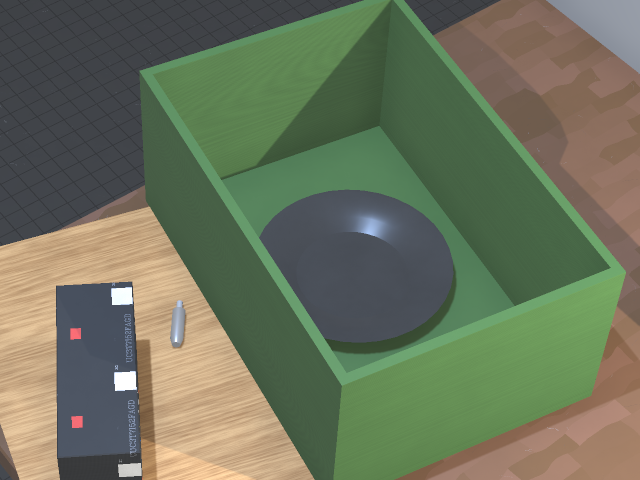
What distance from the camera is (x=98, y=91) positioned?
3.022 meters

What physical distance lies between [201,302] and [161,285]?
42 millimetres

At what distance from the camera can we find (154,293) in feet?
5.021

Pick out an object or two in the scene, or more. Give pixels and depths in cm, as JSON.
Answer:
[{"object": "plug", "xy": [177, 324], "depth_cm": 149.3}, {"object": "box", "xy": [97, 383], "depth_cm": 134.5}]

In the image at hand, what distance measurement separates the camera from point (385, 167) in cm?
164.5

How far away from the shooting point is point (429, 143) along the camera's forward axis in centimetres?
158.8

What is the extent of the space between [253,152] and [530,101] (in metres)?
0.304

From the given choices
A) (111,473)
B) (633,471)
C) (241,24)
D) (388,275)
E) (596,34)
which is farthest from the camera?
(241,24)

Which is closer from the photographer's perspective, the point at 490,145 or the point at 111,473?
the point at 111,473

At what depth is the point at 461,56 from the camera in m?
1.760

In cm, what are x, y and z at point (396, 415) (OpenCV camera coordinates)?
(6.1, 14.0, 133.5)

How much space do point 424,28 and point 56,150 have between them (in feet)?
4.911

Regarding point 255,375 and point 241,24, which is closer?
point 255,375

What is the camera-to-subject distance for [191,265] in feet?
5.033

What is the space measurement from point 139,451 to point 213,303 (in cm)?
23.6

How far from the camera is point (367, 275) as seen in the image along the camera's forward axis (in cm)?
154.7

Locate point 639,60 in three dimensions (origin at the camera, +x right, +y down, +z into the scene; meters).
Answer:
(0.333, -0.187, 1.745)

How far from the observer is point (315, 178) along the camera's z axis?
1631 millimetres
